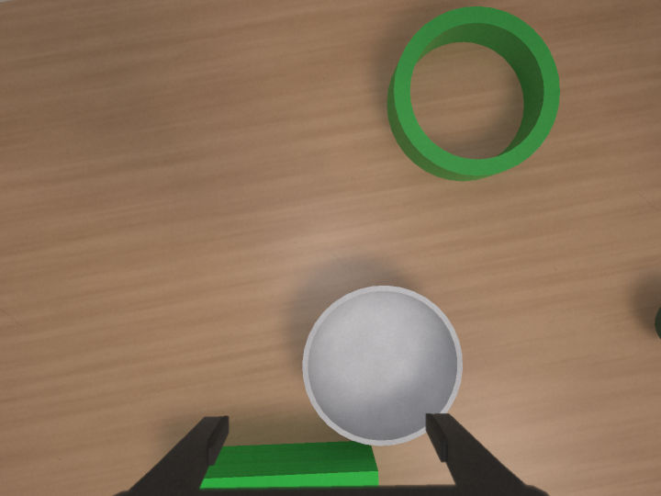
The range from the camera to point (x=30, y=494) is 26.6 centimetres.
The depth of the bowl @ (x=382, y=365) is 26.8 centimetres.
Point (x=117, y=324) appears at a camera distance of 26.6 centimetres.
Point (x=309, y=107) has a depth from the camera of 26.7 centimetres.
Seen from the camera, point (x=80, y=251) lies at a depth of 26.4 centimetres.
